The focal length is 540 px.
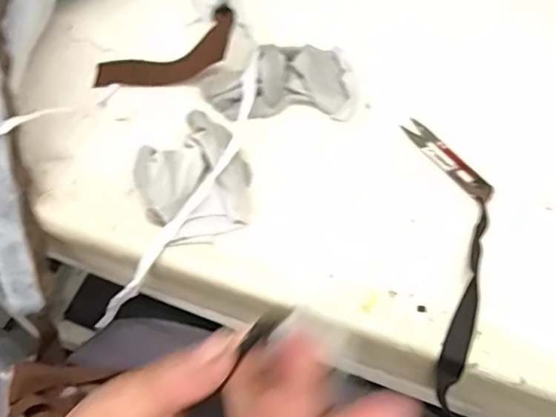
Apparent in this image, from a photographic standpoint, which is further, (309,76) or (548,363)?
(309,76)

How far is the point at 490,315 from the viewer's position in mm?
388

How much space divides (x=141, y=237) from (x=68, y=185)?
7.6 centimetres

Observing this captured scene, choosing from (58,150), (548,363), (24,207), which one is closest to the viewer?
(548,363)

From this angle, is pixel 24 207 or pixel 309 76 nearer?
pixel 24 207

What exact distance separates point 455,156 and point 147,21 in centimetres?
33.8

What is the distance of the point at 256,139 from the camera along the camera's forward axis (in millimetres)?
451

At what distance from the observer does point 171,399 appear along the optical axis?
0.594 ft

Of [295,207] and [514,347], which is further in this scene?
[295,207]

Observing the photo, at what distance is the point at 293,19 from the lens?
0.590m

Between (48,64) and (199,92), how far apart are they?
141 mm

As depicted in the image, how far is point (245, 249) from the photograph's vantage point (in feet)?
1.368

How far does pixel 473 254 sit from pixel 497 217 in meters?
0.043

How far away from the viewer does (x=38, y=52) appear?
48.8 cm

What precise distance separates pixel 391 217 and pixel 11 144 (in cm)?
29.7

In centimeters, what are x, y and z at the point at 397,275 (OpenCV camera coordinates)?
(9.0, 5.0, 40.7)

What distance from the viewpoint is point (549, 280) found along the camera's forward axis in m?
0.410

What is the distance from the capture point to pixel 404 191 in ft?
1.471

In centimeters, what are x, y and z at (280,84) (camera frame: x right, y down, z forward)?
(0.2, -11.0, 48.3)

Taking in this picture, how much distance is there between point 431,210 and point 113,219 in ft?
0.827

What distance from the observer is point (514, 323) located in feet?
1.270

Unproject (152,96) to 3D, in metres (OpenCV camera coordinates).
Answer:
(-0.113, -0.101, 0.486)

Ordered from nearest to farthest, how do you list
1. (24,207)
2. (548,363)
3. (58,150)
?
(548,363) < (24,207) < (58,150)
